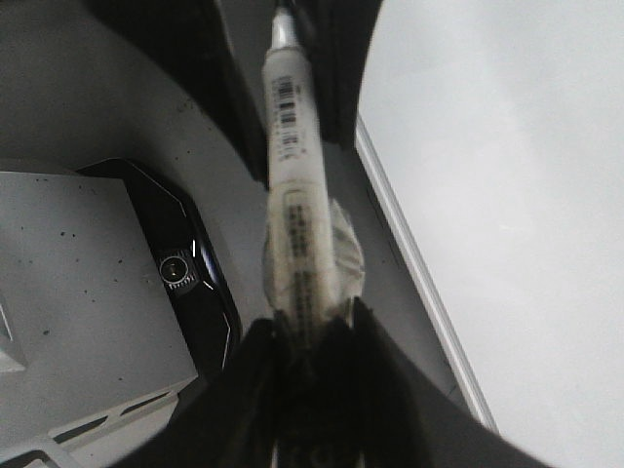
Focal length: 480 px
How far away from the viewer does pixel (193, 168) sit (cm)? 109.8 cm
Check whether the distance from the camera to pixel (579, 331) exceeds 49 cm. no
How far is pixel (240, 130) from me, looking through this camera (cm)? 12.7 cm
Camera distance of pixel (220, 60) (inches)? 4.3 in
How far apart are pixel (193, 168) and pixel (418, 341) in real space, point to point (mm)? 643 mm
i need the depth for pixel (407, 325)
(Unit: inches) 42.6 in
